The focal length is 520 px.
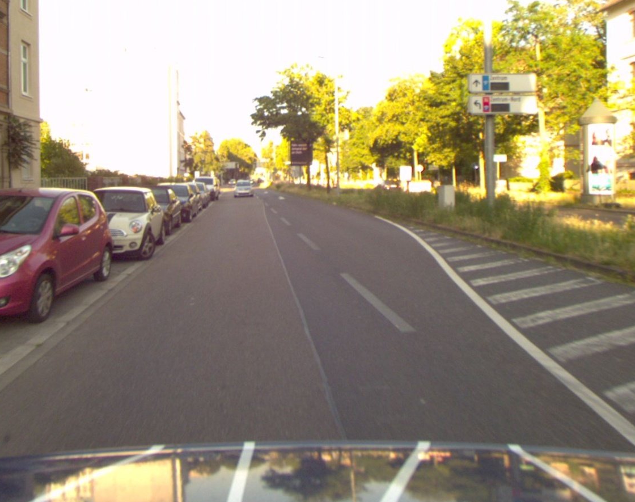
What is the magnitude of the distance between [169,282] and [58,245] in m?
2.75

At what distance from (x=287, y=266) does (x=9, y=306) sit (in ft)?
18.2

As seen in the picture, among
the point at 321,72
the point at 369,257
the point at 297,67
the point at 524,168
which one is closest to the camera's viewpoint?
the point at 369,257

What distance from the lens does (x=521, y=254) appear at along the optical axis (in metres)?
10.2

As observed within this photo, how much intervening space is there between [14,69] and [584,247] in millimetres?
21158

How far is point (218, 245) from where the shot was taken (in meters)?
12.8

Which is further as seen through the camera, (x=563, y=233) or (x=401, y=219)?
(x=401, y=219)

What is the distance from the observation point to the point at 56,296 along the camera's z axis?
5960 mm

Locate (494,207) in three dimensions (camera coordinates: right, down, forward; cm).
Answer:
(369, -99, 1178)

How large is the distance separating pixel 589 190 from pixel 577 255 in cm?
2094

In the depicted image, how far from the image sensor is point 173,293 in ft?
25.0

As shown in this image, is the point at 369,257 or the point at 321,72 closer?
the point at 369,257

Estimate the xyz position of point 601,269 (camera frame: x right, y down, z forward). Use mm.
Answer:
(4090, 215, 8374)

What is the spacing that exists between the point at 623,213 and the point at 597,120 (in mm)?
5460

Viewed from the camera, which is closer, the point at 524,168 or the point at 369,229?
the point at 369,229

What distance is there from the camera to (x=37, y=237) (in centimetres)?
598

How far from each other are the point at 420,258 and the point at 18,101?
1873 centimetres

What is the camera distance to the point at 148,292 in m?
7.69

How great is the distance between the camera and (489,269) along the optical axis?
9.27m

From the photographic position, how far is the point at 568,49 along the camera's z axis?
94.3ft

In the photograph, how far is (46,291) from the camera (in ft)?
18.9

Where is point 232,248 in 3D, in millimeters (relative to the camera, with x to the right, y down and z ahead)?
(-2128, -61, 12274)

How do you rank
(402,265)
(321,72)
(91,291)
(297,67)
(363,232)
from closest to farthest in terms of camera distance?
1. (91,291)
2. (402,265)
3. (363,232)
4. (321,72)
5. (297,67)
